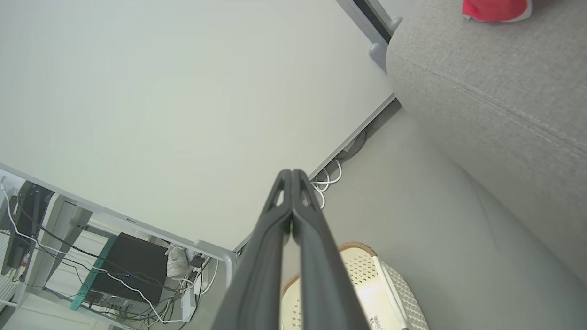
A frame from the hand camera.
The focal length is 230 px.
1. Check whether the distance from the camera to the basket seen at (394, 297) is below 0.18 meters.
No
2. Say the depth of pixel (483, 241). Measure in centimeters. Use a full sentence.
The z-distance from the camera to pixel (483, 241) is 42 centimeters.
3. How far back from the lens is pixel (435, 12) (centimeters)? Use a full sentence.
Pixel (435, 12) has a depth from the camera of 29 centimeters.
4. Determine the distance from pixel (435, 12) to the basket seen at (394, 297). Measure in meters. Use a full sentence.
A string stretched from pixel (435, 12) to the basket seen at (394, 297) would measure 0.40 meters.
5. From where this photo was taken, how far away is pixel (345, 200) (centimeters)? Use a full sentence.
Pixel (345, 200) appears at a camera distance of 75 centimeters.
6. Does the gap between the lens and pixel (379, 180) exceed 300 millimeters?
Yes
